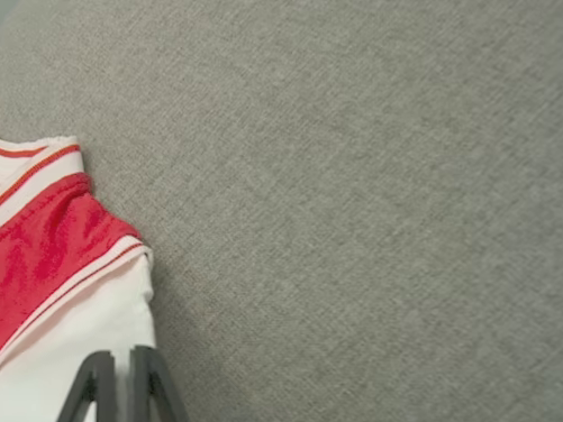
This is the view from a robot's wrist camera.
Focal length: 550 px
### In this image, is the point at (362, 351) over 6.8 centimeters away from the camera? (yes/no)
Yes

### i need the depth for the point at (417, 296)
(Unit: centimeters)
About 16.2 centimeters

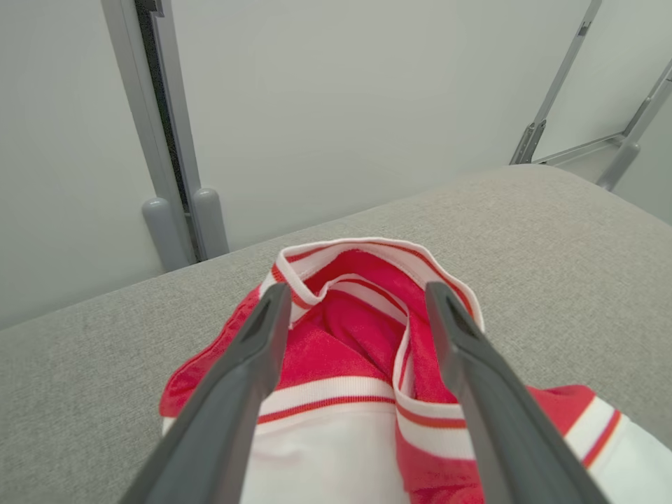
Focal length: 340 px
### In this image, is the point at (66, 138) over 20 centimeters away from the camera? (yes/no)
Yes

### i need the depth for the point at (77, 257)
(Unit: centimeters)
About 53.0 centimeters

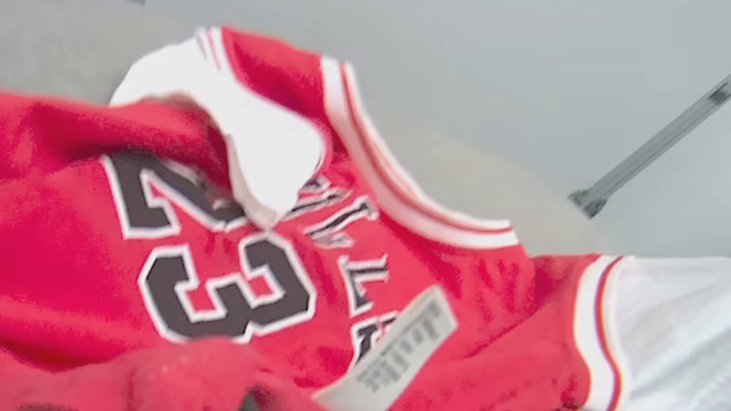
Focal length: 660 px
### In this image, is the point at (221, 308) over 11 centimeters away from the camera? (yes/no)
Yes

### i need the depth for the point at (371, 187)
(Unit: centimeters)
About 39.2 centimeters

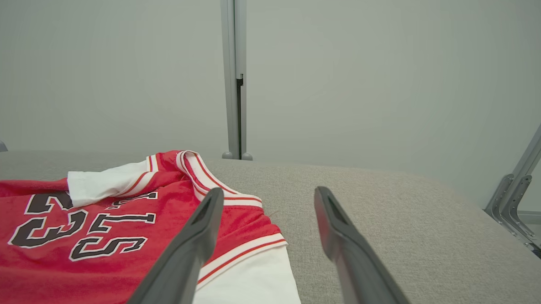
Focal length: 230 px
### In this image, is the point at (162, 144) over 40 centimeters away from the camera? (yes/no)
Yes

### i need the depth for the point at (440, 194)
(Unit: centimeters)
About 39.4 centimeters

